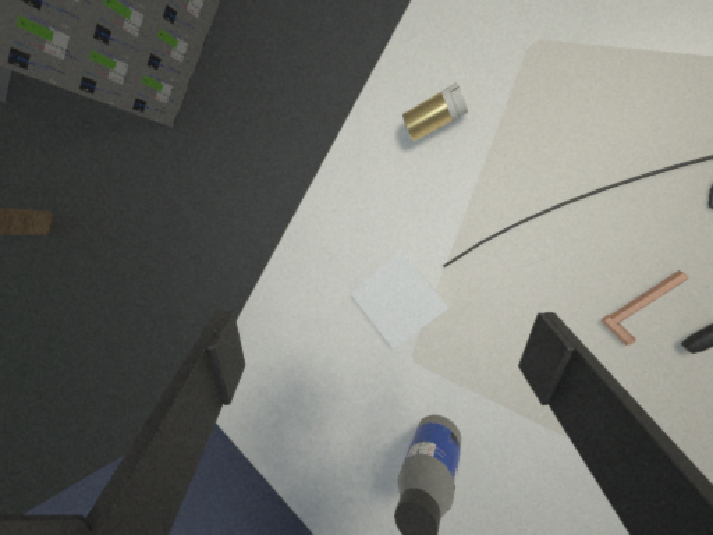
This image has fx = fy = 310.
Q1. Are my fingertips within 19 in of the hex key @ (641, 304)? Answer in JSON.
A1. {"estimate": true}

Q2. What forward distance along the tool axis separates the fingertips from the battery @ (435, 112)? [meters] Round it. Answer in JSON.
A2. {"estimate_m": 0.22}

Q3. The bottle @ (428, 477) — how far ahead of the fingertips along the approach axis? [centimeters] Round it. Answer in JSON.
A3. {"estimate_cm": 6}

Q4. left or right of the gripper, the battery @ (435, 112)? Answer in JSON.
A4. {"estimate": "right"}

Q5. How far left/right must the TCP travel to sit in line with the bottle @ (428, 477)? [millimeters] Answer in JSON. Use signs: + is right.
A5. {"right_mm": 45}

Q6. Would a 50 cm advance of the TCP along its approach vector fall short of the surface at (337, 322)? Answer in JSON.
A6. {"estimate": false}

